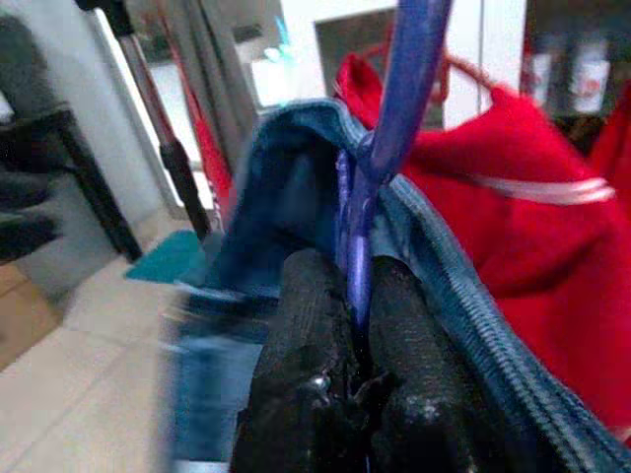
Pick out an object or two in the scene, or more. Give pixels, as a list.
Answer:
- blue plastic hanger (394, 128)

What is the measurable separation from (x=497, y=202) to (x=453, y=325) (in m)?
0.15

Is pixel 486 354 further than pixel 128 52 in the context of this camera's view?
No

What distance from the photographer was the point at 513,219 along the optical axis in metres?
0.20

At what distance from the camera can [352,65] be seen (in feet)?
1.17

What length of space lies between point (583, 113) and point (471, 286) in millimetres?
779

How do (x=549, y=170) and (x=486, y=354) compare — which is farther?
(x=549, y=170)

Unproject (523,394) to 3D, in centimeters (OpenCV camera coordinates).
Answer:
(3.7, 2.9, 6.9)

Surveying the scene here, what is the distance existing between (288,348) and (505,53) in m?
0.73

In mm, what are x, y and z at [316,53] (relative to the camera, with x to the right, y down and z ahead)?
(5, -352, 786)

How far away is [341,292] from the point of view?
0.07 m

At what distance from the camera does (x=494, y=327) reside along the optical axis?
0.08 m

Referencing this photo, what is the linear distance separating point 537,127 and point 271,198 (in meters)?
0.13

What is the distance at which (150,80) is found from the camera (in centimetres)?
48.9

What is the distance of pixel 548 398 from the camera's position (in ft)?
0.22

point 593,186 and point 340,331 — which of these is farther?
point 593,186

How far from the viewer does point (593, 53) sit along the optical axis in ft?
2.14

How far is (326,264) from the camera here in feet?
0.26
